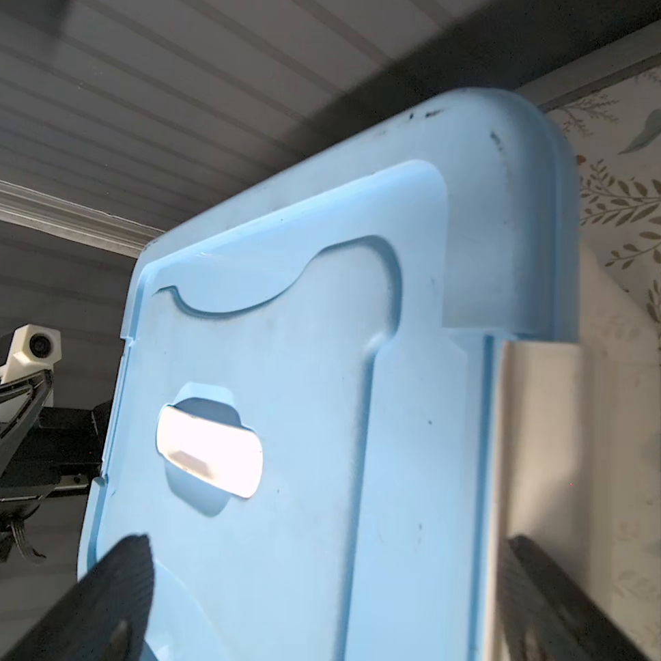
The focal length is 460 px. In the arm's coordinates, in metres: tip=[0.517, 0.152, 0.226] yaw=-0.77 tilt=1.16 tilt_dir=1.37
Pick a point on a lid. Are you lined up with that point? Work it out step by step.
Lid: pixel (332, 326)
Spot straight below the gripper: (414, 554)
Gap right in the picture: about -0.029 m
Gap up in the picture: about 0.063 m
Picture right, in the arm's axes = (cos(yaw), sin(yaw)) = (cos(-0.77), sin(-0.77)) = (0.718, -0.696)
Picture up, in the arm's axes = (-sin(yaw), cos(yaw)) = (0.696, 0.718)
Move = gap right * picture right + gap up * picture up = -0.029 * (0.718, -0.696) + 0.063 * (0.696, 0.718) = (0.023, 0.065) m
Target = tip + move = (0.517, 0.152) + (0.023, 0.065) = (0.540, 0.217) m
Length of the move = sqrt(0.023^2 + 0.065^2) = 0.069 m
Lined up (within 0.02 m)? 0.069 >= 0.02, so no
